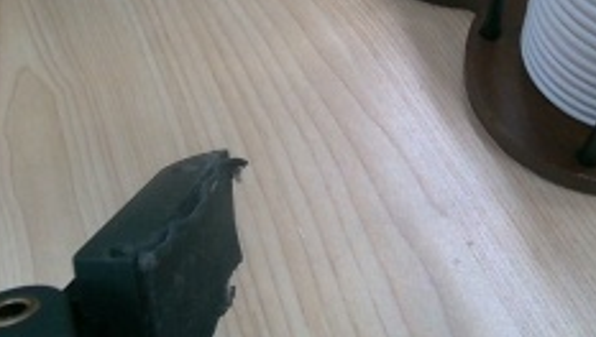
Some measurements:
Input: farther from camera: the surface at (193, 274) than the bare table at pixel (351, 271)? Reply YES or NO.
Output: NO
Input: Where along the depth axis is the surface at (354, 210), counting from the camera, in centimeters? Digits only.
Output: 19.7
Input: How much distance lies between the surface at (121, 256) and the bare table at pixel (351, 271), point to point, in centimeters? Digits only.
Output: 12.5
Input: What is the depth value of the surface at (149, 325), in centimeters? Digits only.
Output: 7.1
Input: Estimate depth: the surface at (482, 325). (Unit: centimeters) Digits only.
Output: 16.9
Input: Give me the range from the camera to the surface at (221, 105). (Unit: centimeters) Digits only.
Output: 23.1
